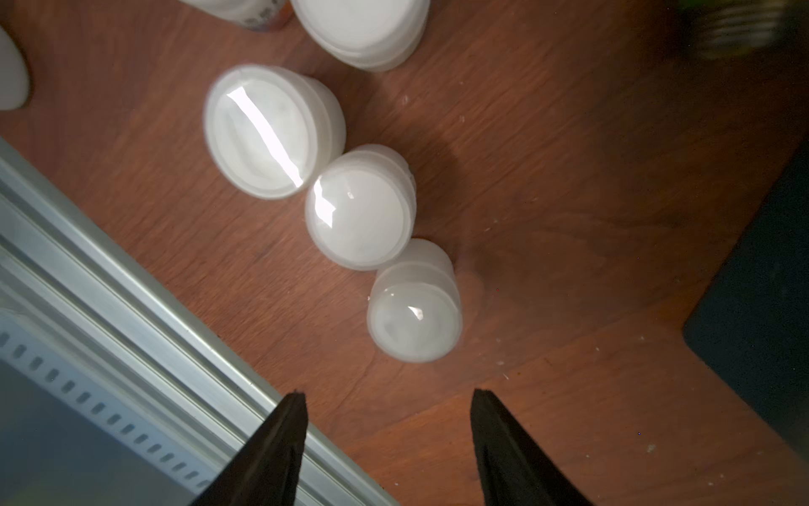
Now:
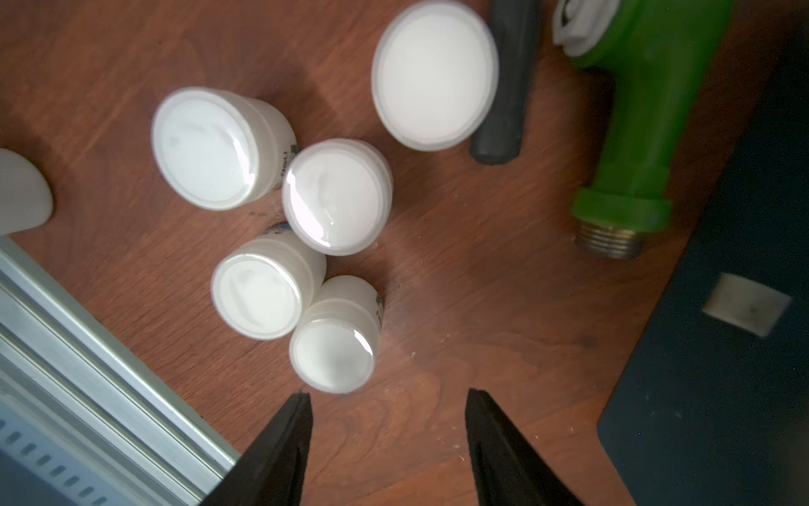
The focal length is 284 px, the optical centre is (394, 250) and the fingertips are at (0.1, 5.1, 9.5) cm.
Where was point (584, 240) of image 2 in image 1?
[701, 40]
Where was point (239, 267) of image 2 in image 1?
[231, 91]
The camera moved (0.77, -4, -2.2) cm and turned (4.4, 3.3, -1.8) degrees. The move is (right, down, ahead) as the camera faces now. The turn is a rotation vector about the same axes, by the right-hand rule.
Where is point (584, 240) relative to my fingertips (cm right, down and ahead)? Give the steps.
Match in image 1: (701, 40)
Lens distortion: small
Corrected for the turn = (701, 40) rotated by (-4.4, -3.3, 1.8) degrees = (660, 91)
Disparity in y = 91 - 240 = -149 px
Pixels from centre = 91 - 250 = -159 px
Depth = (focal length · move down - pixels from centre · move ahead) / disparity = (284 · (-4) - (-159) · (-2.2)) / (-149) = (-1136 - 349.8) / (-149) = -1485.8 / (-149) = 10.0 cm
Right of the camera = (x - centre x) · depth / focal length = (584 - 394) · 10.0 / 284 = 6.7 cm
Down from the camera = (y - centre y) · depth / focal length = (240 - 250) · 10.0 / 284 = -0.4 cm
Offset = (right, down, depth) - fingertips = (6.7, -0.4, 10.0) - (0.1, 5.1, 9.5) = (6.6, -5.5, 0.5) cm
Would closing now pinch that exact spot? no
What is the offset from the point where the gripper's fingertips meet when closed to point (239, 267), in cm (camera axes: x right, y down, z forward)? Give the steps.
Match in image 1: (231, 91)
Lens distortion: small
Corrected for the turn = (231, 91) rotated by (-4.4, -3.3, 1.8) degrees = (220, 109)
Disparity in y = 109 - 267 = -158 px
Pixels from centre = 109 - 250 = -141 px
Depth = (focal length · move down - pixels from centre · move ahead) / disparity = (284 · (-4) - (-141) · (-2.2)) / (-158) = (-1136 - 310.2) / (-158) = -1446.2 / (-158) = 9.2 cm
Right of the camera = (x - centre x) · depth / focal length = (239 - 394) · 9.2 / 284 = -5.0 cm
Down from the camera = (y - centre y) · depth / focal length = (267 - 250) · 9.2 / 284 = 0.6 cm
Offset = (right, down, depth) - fingertips = (-5.0, 0.6, 9.2) - (0.1, 5.1, 9.5) = (-5.1, -4.5, -0.3) cm
Would closing now pinch that exact spot? no
